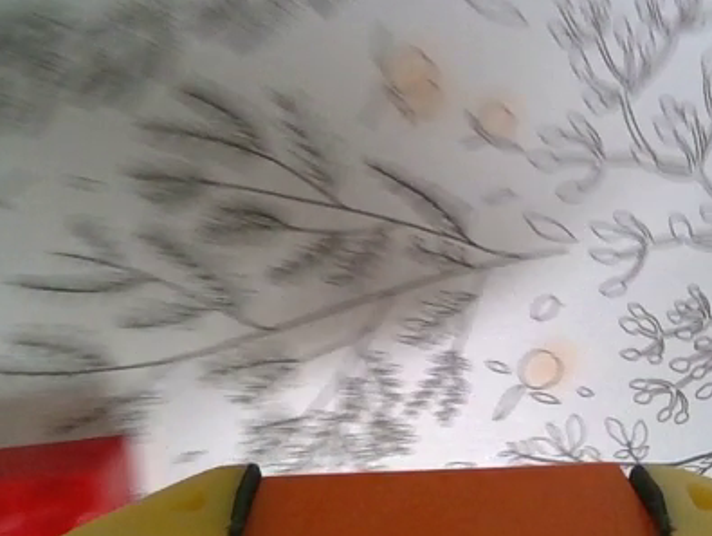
Which lies at a shorter distance from the camera: the surface at x=608, y=522 or the surface at x=118, y=210?
A: the surface at x=608, y=522 B: the surface at x=118, y=210
A
Tell me which of the surface at x=220, y=508 and the surface at x=276, y=228 sits nearer to the lens.
A: the surface at x=220, y=508 B: the surface at x=276, y=228
A
What's the depth of the surface at x=69, y=356 in this frame?
A: 27 centimeters B: 15 centimeters
B
Could you work out the distance between the surface at x=543, y=74 and the surface at x=118, y=210?
A: 28 centimeters B: 16 centimeters C: 9 centimeters
C
Distance of the surface at x=608, y=46 from the lens?
A: 7 centimeters B: 29 centimeters C: 14 centimeters
C
Find the distance between the surface at x=543, y=74 and the camera.
A: 14 centimeters B: 95 centimeters C: 51 centimeters D: 27 centimeters
A
Find the real distance, not the image one, between the surface at x=608, y=522 and the surface at x=69, y=356.
A: 5 centimeters B: 12 centimeters C: 3 centimeters D: 25 centimeters
B
